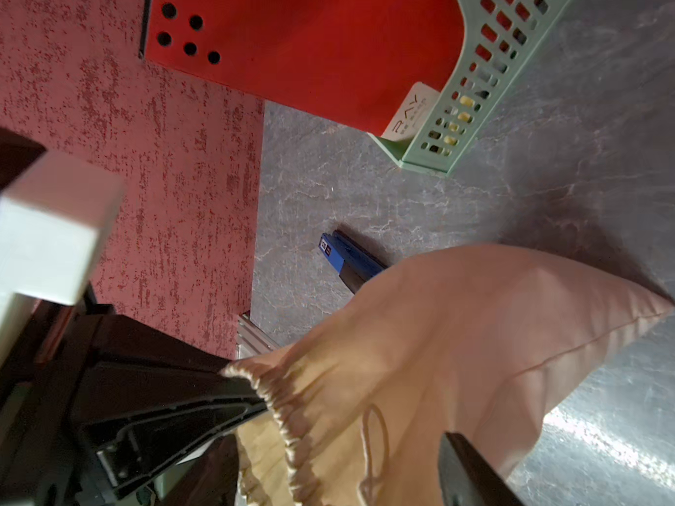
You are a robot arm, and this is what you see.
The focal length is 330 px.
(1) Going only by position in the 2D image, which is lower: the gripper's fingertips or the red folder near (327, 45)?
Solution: the gripper's fingertips
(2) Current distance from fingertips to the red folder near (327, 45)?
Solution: 0.249 m
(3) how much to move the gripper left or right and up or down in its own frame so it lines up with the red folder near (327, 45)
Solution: 0.007 m to the left; 0.115 m up
